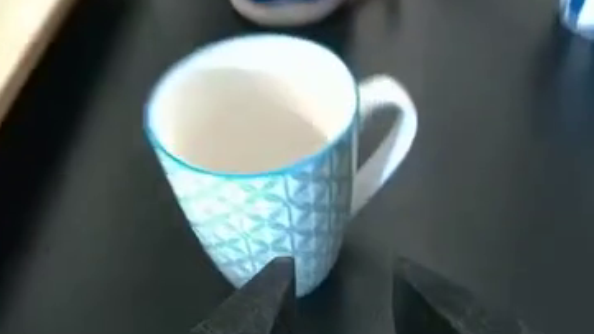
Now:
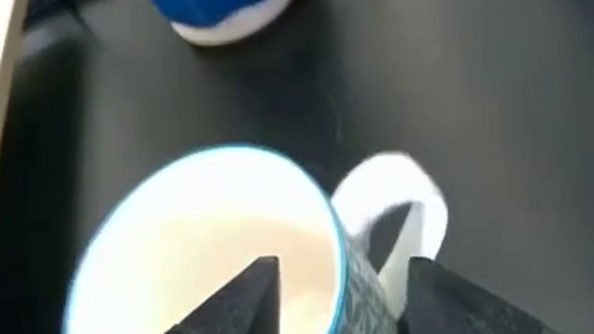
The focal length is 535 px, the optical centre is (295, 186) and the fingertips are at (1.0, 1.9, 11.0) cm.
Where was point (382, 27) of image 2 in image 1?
[388, 56]
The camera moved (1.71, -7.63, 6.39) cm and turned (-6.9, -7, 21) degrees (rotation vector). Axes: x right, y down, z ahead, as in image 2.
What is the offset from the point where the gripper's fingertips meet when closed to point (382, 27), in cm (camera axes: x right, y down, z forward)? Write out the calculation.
In image 1: (388, 56)
Lens distortion: small
With the camera's turn undone = (388, 56) rotated by (6.9, 7, -21) degrees = (392, -56)
Disparity in y = -56 - 27 = -83 px
Pixels from centre = -56 - 186 = -242 px
Depth = (focal length * move down - pixels from centre * move ahead) / disparity = (535 * (-7.63) - (-242) * 6.39) / (-83) = (-4082.05 - (-1546.38)) / (-83) = -2535.67 / (-83) = 30.6 cm
Right of the camera = (x - centre x) * depth / focal length = (382 - 295) * 30.6 / 535 = 5.0 cm
Down from the camera = (y - centre y) * depth / focal length = (27 - 186) * 30.6 / 535 = -9.1 cm
From the fingertips = (right, down, depth) - fingertips = (5.0, -9.1, 30.6) - (1.0, 1.9, 11.0) = (4.0, -11.0, 19.6) cm
Between the fingers? no
